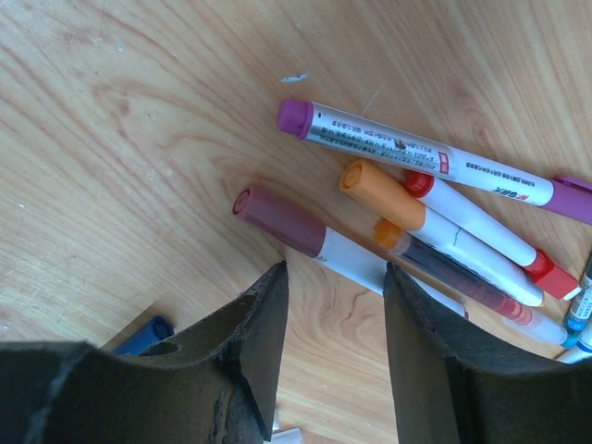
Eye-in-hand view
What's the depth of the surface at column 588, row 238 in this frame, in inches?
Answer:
6.5in.
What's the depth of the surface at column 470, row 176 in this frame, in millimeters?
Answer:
122mm.
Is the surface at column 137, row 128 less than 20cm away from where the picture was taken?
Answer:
Yes.
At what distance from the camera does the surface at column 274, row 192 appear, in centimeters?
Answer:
13.0cm.
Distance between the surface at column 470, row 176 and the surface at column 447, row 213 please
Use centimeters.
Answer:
1.7cm.
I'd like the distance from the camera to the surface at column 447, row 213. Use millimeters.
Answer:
133mm.
